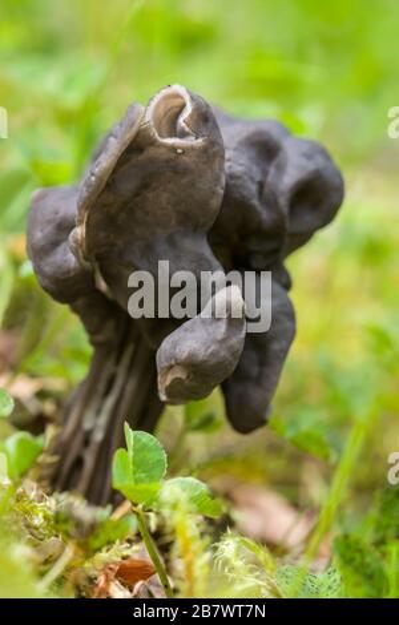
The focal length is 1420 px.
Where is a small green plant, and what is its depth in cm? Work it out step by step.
Location: (156, 488)
Endpoints: (125, 424), (172, 596)
Apparent size = √((172 - 125)² + (596 - 424)²) = 178 px
True size ≈ 2.6 cm
Depth = focal length · true size / apparent size = 1420 · 2.6 / 178 = 20.7 cm
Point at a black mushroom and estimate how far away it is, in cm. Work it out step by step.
Location: (200, 233)
Endpoints: (88, 496), (232, 117)
Apparent size = √((232 - 88)² + (496 - 117)²) = 405 px
True size ≈ 6.8 cm
Depth = focal length · true size / apparent size = 1420 · 6.8 / 405 = 23.8 cm
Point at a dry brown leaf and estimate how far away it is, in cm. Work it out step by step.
Location: (270, 516)
Endpoints: (229, 492), (305, 537)
Apparent size = √((305 - 229)² + (537 - 492)²) = 88 px
True size ≈ 1.8 cm
Depth = focal length · true size / apparent size = 1420 · 1.8 / 88 = 29.0 cm
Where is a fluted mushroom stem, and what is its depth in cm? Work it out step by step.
Location: (107, 414)
Endpoints: (73, 490), (140, 334)
Apparent size = √((140 - 73)² + (490 - 334)²) = 170 px
True size ≈ 3.0 cm
Depth = focal length · true size / apparent size = 1420 · 3.0 / 170 = 25.1 cm
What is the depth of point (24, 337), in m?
0.311
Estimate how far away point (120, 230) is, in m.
0.228
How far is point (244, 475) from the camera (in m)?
0.304
